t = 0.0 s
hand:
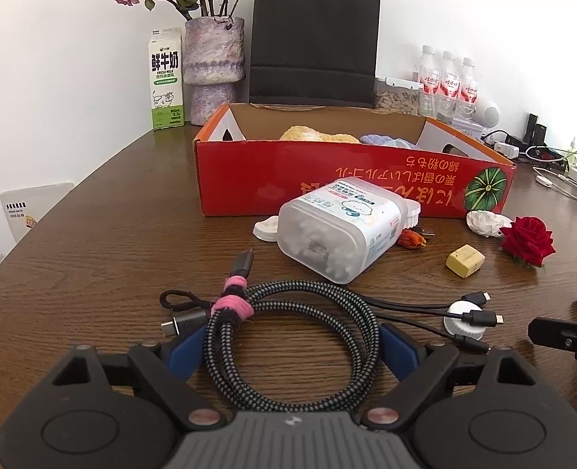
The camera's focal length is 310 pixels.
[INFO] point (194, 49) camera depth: 20.0 inches.
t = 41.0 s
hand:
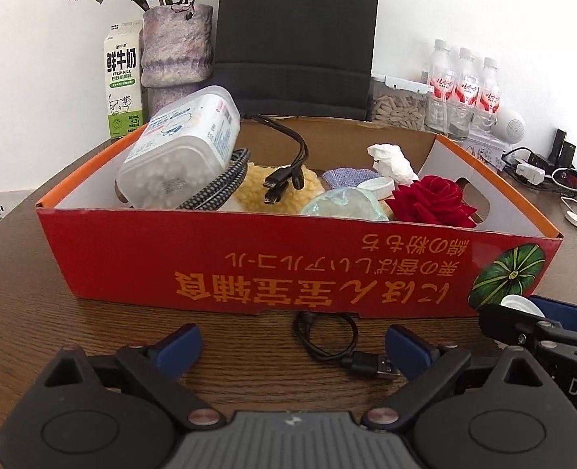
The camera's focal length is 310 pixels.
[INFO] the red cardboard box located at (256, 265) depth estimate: 5.7 inches.
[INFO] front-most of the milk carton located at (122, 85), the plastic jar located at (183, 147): The plastic jar.
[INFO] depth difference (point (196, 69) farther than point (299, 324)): 10.9 inches.
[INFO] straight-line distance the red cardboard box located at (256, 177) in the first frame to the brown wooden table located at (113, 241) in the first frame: 5.4 inches.
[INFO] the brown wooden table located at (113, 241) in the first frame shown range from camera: 9.4 inches.
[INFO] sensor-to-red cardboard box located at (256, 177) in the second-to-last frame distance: 9.9 inches.
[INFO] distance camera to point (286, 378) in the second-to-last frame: 5.5 inches.
